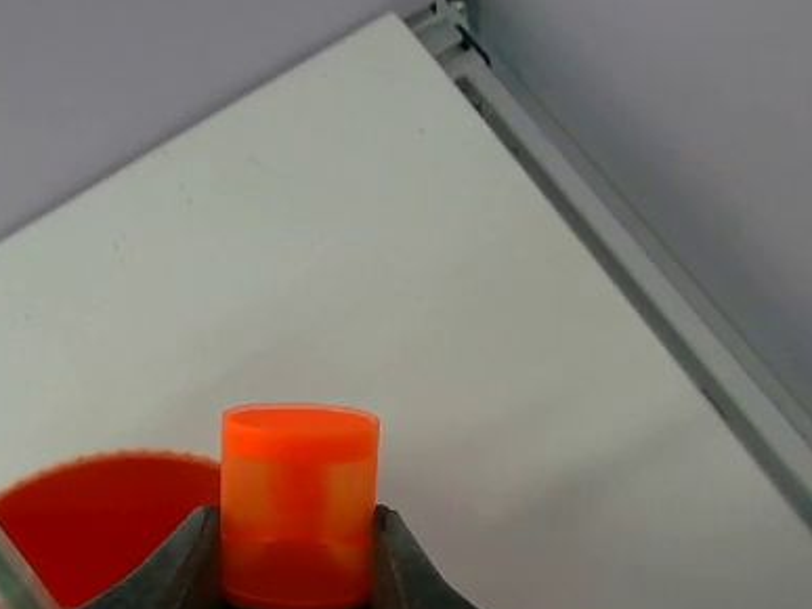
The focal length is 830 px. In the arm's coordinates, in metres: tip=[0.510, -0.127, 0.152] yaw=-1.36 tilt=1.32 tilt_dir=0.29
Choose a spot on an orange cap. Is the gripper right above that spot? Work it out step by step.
Orange cap: at (298, 463)
Spot straight below the gripper: (296, 530)
Offset right in the image ≈ 0.009 m
Offset up in the image ≈ 0.002 m
Image right, in the arm's axes = (cos(yaw), sin(yaw)) = (cos(-1.36), sin(-1.36)) = (0.209, -0.978)
Image up, in the arm's axes = (-sin(yaw), cos(yaw)) = (0.978, 0.209)
Move = offset right × image right + offset up × image up = 0.009 × (0.209, -0.978) + 0.002 × (0.978, 0.209) = (0.004, -0.008) m
Target = tip + move = (0.510, -0.127) + (0.004, -0.008) = (0.514, -0.135) m
Length of the move = √(0.004² + (-0.008)²) = 0.009 m
Lined up (within 0.02 m)? 0.009 < 0.02, so yes
